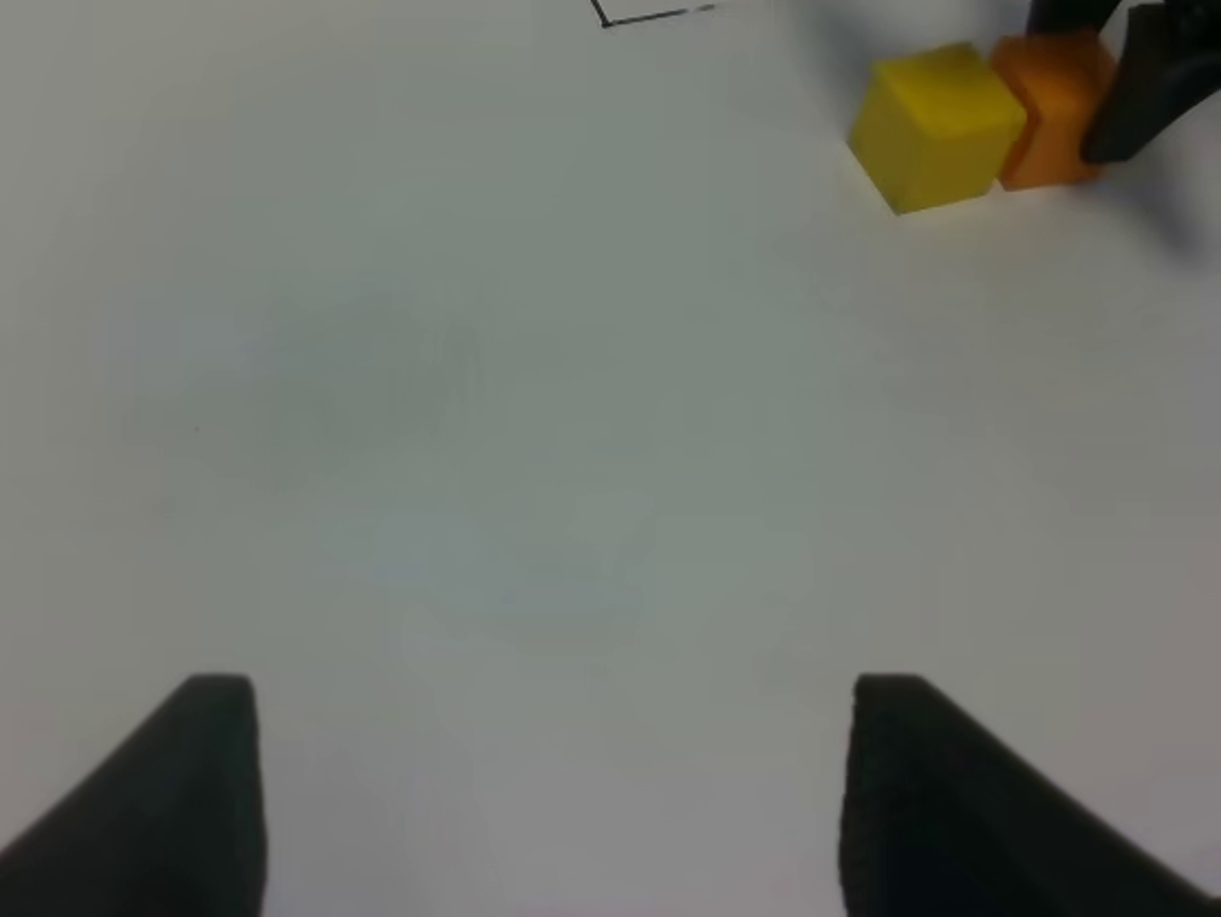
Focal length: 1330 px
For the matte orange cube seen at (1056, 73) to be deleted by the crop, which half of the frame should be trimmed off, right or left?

right

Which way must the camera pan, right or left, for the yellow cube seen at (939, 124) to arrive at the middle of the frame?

right

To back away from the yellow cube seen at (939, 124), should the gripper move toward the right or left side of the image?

left

